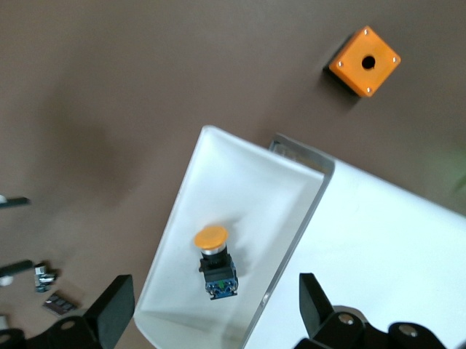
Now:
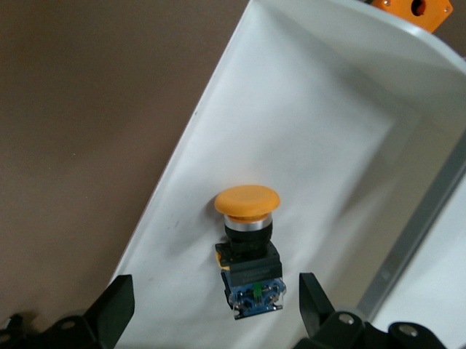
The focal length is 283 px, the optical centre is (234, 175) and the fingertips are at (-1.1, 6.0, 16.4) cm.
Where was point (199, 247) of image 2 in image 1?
[192, 260]
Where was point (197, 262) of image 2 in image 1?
[192, 268]
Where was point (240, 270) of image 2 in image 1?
[209, 274]
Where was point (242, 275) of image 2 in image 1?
[210, 277]
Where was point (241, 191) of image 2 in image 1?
[210, 231]
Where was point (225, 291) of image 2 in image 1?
[207, 285]
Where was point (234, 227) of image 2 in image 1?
[204, 252]
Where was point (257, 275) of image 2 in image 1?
[218, 277]
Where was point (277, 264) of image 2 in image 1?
[230, 270]
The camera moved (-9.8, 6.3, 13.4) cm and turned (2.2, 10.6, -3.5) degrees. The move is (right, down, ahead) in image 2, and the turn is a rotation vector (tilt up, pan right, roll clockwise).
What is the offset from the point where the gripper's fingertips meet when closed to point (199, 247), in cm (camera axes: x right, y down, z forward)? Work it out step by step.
Match in image 1: (192, 260)
Lens distortion: small
Corrected for the turn = (192, 260) rotated by (-2.2, -10.6, 3.5) degrees = (130, 272)
Parallax in x = 130 - 199 = -69 px
Pixels from centre = 130 - 234 = -104 px
Depth = (focal length × move right - pixels from centre × move ahead) / parallax = (283 × (-9.8) - (-104) × 13.4) / (-69) = (-2773.4 - (-1393.6)) / (-69) = -1379.8 / (-69) = 20.0 cm
Right of the camera = (x - centre x) × depth / focal length = (199 - 234) × 20.0 / 283 = -2.5 cm
Down from the camera = (y - centre y) × depth / focal length = (247 - 175) × 20.0 / 283 = 5.1 cm
Offset = (right, down, depth) - fingertips = (-2.5, 5.1, 20.0) - (-1.1, 6.0, 16.4) = (-1.4, -0.9, 3.6) cm
Between the fingers? no
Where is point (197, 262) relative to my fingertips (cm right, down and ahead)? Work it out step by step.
Match in image 1: (192, 268)
Lens distortion: small
Corrected for the turn = (192, 268) rotated by (-2.2, -10.6, 3.5) degrees = (129, 281)
Parallax in x = 129 - 197 = -68 px
Pixels from centre = 129 - 234 = -105 px
Depth = (focal length × move right - pixels from centre × move ahead) / parallax = (283 × (-9.8) - (-105) × 13.4) / (-68) = (-2773.4 - (-1407)) / (-68) = -1366.4 / (-68) = 20.1 cm
Right of the camera = (x - centre x) × depth / focal length = (197 - 234) × 20.1 / 283 = -2.6 cm
Down from the camera = (y - centre y) × depth / focal length = (262 - 175) × 20.1 / 283 = 6.2 cm
Offset = (right, down, depth) - fingertips = (-2.6, 6.2, 20.1) - (-1.1, 6.0, 16.4) = (-1.5, 0.2, 3.7) cm
Between the fingers? no
